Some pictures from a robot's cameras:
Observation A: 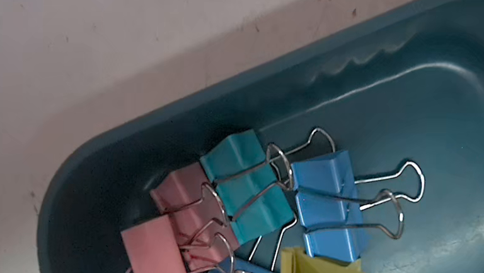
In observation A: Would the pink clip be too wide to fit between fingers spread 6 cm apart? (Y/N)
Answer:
N.
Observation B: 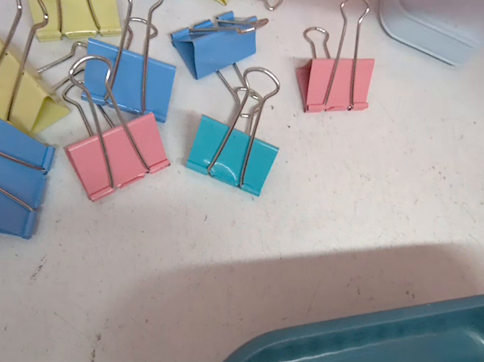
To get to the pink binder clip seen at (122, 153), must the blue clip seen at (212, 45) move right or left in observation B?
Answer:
Left.
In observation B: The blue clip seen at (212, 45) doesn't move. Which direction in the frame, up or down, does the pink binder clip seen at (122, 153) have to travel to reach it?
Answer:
Up.
